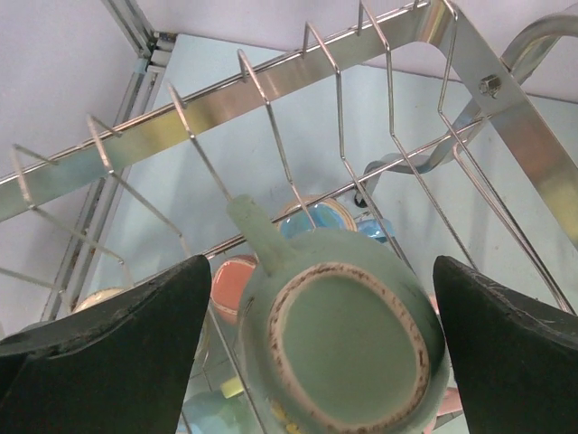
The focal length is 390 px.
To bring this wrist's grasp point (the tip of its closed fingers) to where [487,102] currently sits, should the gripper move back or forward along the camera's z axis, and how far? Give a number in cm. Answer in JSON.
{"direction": "forward", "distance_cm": 3.5}

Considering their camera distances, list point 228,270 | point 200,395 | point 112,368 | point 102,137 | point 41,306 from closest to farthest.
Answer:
point 112,368 < point 102,137 < point 228,270 < point 200,395 < point 41,306

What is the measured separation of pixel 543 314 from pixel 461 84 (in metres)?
0.576

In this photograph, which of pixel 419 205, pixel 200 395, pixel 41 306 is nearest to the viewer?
pixel 200 395

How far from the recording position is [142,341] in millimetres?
98

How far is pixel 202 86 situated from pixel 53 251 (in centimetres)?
31.8

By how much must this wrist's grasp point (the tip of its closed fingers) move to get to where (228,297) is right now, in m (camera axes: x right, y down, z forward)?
(-0.066, 0.055, 0.212)

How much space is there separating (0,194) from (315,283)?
0.464ft

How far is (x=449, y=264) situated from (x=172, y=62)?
1.969 ft

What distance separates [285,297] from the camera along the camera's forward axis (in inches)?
4.55

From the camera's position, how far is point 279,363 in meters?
0.110

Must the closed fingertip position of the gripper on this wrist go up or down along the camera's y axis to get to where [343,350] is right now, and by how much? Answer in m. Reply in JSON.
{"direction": "down", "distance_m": 0.020}

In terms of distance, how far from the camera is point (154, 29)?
644 millimetres

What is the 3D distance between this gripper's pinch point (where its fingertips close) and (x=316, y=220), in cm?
21.6

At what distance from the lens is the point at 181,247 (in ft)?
1.773

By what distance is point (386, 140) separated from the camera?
55.8cm

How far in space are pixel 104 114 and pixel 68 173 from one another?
0.496 metres

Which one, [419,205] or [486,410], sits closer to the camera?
[486,410]

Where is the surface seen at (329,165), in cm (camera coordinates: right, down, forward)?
(5.9, -7.3, 55.3)

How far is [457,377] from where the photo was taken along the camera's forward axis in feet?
0.395

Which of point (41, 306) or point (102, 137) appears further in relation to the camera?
point (41, 306)

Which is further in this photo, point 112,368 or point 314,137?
point 314,137

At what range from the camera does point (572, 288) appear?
1.578 ft

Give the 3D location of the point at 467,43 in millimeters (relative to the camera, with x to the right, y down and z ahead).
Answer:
(85, -83, 178)

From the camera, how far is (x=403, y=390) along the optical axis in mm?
106

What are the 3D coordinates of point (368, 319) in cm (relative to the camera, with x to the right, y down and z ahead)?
(2.3, 3.0, 11.2)

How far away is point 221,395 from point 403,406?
1.089 feet
